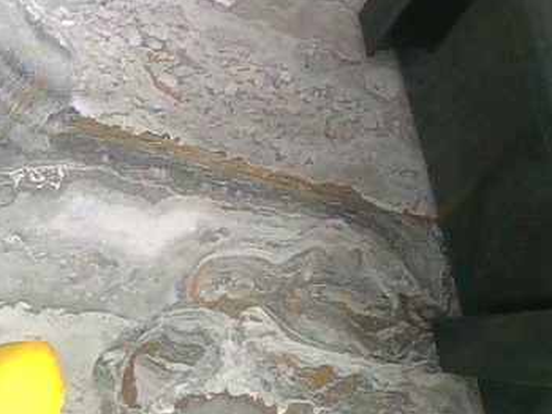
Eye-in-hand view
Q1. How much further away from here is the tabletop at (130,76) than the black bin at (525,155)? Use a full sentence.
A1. Relative to the camera, the tabletop at (130,76) is deeper than the black bin at (525,155) by 5 cm.

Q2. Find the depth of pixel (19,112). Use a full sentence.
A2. The range from the camera to pixel (19,112) is 16 cm.

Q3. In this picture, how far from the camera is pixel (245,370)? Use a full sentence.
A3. The depth at pixel (245,370) is 16 cm.

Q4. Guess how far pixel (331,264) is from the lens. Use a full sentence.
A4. Pixel (331,264) is at a depth of 17 cm.

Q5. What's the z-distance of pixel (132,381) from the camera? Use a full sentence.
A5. The range from the camera to pixel (132,381) is 16 cm.

